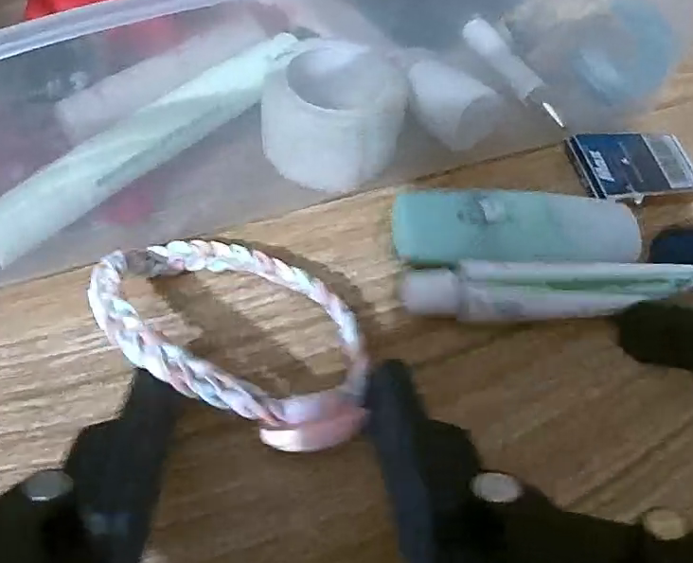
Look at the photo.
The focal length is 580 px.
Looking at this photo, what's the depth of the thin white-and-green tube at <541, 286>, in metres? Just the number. 0.140
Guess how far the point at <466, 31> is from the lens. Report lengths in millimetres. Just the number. 120
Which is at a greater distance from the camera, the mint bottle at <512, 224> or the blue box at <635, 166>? blue box
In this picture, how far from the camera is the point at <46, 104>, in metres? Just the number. 0.090
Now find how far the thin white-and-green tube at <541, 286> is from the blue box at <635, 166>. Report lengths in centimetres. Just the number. 7.1
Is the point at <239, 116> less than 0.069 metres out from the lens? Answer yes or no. no
